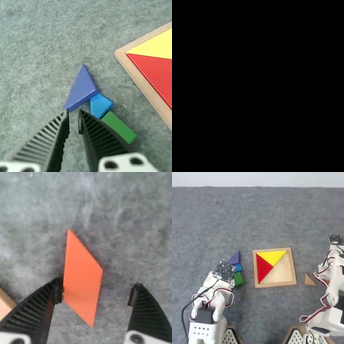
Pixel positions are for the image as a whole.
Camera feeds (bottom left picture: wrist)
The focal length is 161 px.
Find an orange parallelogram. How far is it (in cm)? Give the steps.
Pixel: (82, 279)
Edges: (63, 276), (101, 280)
Apparent size = sqrt((101 - 63)^2 + (280 - 276)^2) = 38 px
True size ≈ 2.8 cm
Depth = focal length * true size / apparent size = 161 * 2.8 / 38 = 11.9 cm
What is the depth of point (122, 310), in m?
0.130
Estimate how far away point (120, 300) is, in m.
0.127
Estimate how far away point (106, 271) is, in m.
0.119
